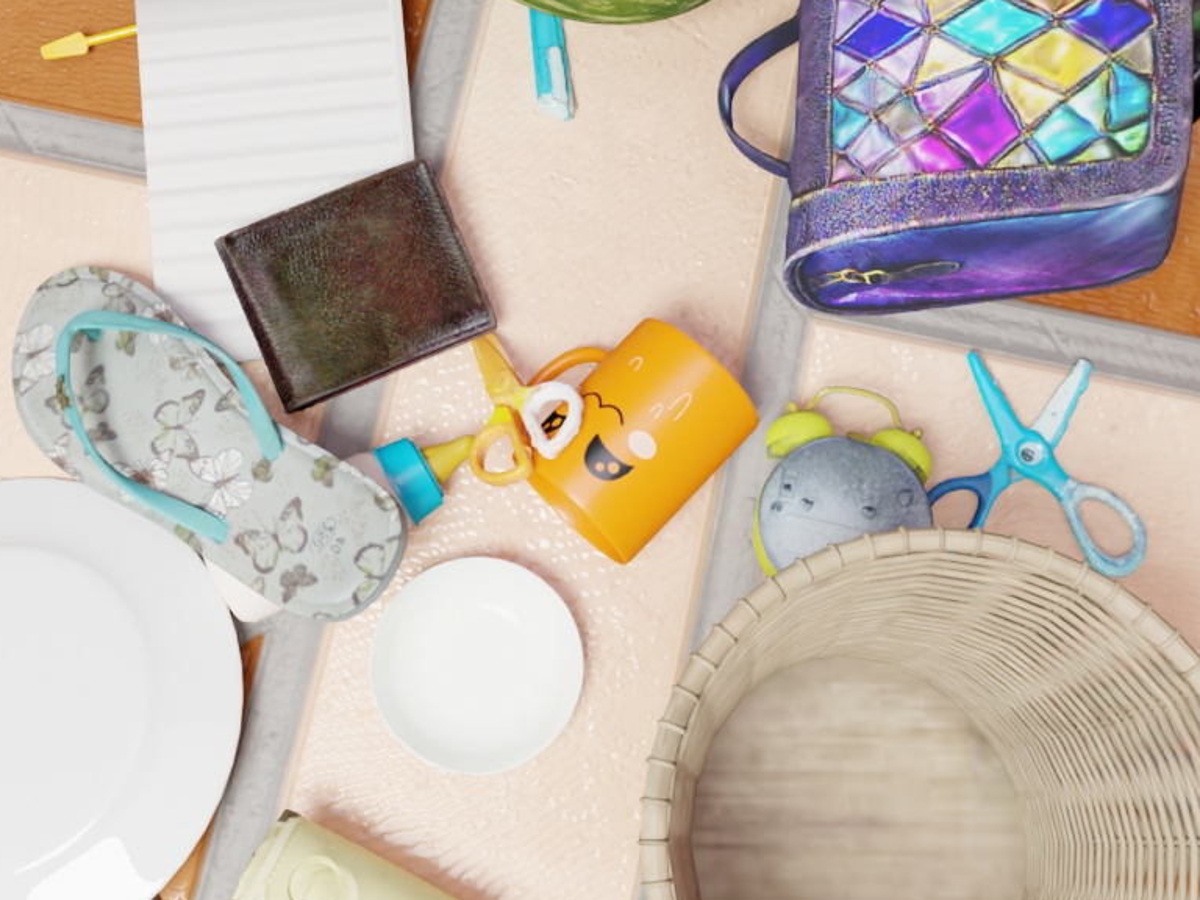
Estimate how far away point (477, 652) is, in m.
0.69
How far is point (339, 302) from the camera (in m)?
0.72
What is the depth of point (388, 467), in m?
0.69
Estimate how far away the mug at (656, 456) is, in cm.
71.3
